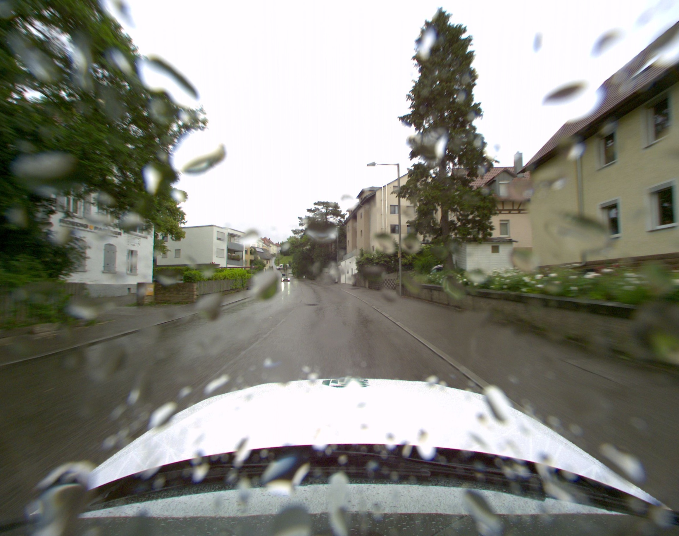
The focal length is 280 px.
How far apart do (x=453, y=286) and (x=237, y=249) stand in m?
46.2

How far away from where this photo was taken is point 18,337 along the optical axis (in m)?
6.48

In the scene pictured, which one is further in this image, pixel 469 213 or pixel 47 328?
pixel 469 213

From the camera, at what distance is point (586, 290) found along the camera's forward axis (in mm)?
5544

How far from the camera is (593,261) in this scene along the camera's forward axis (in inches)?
469

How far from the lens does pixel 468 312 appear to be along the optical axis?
937cm

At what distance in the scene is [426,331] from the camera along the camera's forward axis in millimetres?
7002

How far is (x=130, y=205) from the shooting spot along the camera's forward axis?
1246 cm

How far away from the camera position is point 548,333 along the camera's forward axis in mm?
6032

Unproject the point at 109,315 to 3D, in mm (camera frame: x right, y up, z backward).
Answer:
(-8762, -1804, -10861)

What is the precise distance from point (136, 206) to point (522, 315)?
49.2 feet

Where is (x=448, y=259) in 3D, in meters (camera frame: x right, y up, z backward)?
(6.17, 0.49, -15.97)

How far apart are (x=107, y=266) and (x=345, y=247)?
156 feet

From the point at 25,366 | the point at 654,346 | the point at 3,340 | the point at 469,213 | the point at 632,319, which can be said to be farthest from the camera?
the point at 469,213

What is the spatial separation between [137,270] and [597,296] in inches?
1165

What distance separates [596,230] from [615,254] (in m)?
1.37

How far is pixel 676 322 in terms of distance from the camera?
3.74m

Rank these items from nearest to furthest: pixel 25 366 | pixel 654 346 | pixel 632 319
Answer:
pixel 654 346, pixel 632 319, pixel 25 366

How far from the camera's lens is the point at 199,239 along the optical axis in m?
45.9

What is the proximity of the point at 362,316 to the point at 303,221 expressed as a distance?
206 feet

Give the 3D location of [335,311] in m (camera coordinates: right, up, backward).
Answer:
(-0.14, -1.77, -11.64)

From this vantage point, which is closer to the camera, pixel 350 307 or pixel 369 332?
pixel 369 332

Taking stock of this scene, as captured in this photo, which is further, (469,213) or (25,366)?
(469,213)
